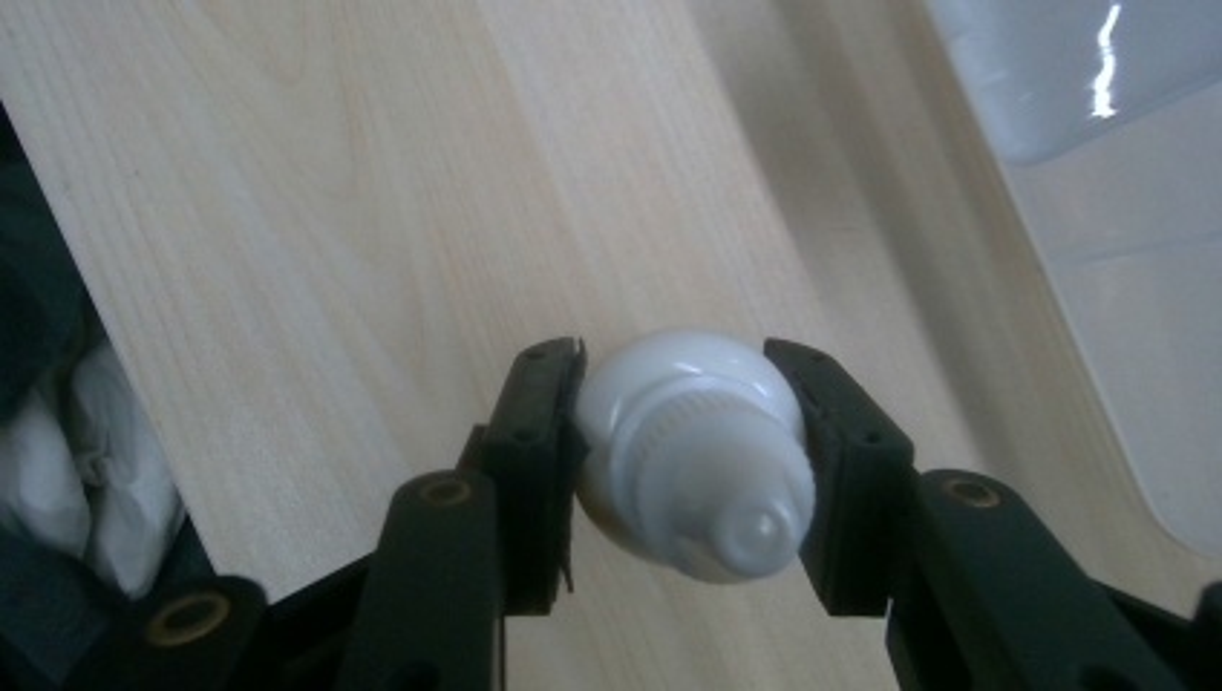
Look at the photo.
How wide is the white bottle, for grasping purposes (cm)? Reply in plain English.
The white bottle measures 2.8 cm across.
Give the depth of the white bottle relative to the camera. Give it in cm. Reply in plain English.
The camera sees the white bottle at a depth of 6.7 cm.
